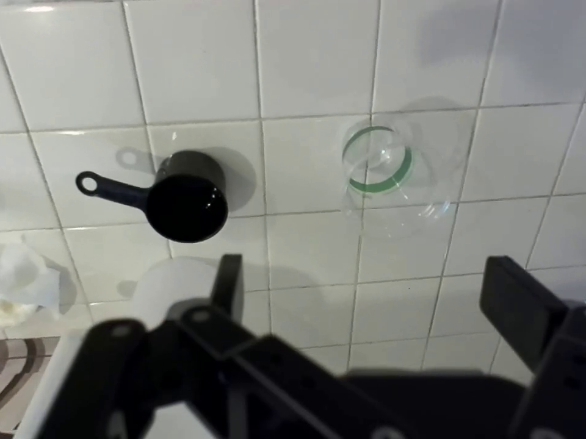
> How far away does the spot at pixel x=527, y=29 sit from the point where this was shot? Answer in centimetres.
42.3 cm
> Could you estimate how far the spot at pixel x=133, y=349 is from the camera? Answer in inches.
4.0 in
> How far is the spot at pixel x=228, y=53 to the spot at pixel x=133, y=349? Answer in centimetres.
35.4 cm
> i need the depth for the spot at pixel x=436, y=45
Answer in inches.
16.6 in
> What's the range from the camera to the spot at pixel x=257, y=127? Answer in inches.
17.5 in
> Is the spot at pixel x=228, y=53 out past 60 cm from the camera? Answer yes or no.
No
